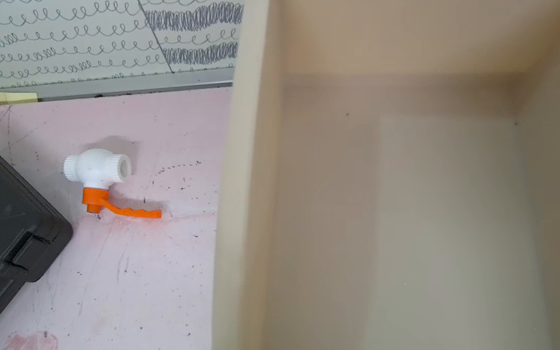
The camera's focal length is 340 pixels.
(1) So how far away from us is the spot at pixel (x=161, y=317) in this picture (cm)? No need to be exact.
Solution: 33 cm, roughly.
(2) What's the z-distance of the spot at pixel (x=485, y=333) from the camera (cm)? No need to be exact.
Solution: Close to 14 cm.
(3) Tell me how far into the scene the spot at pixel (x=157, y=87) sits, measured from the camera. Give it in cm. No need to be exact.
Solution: Roughly 45 cm.
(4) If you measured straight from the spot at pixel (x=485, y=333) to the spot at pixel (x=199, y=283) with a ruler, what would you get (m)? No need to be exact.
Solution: Approximately 0.26 m.
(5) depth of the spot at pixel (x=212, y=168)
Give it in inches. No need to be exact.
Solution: The depth is 15 in.
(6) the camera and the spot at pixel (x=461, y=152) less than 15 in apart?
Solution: yes
